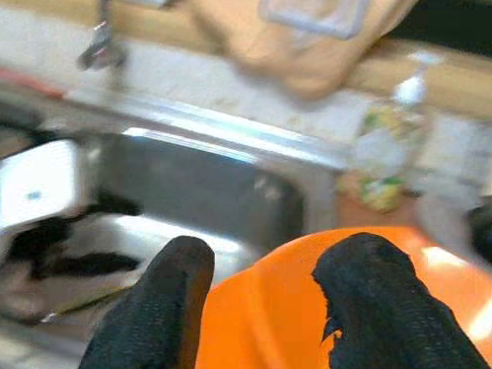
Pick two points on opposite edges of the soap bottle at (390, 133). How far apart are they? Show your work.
Real size ~ 18.6 cm
Edges: (363, 203), (423, 52)
Size in the image = sqrt((423 - 363)**2 + (203 - 52)**2) = 162 px
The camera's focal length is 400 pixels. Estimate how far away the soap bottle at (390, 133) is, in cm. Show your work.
Depth = focal length * real size / size in the image = 400 * 18.6 / 162 = 45.9 cm
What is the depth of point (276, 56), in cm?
56.8
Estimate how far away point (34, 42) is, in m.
0.662
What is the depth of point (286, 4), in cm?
50.8
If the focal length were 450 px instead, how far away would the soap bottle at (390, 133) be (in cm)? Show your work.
Depth = focal length * real size / size in the image = 450 * 18.6 / 162 = 51.7 cm
